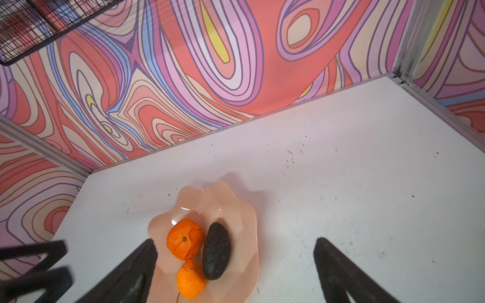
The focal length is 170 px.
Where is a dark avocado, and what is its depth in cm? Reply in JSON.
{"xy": [216, 251], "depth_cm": 30.5}
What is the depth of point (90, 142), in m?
0.657
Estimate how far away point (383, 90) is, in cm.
44.1
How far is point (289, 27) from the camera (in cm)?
41.6
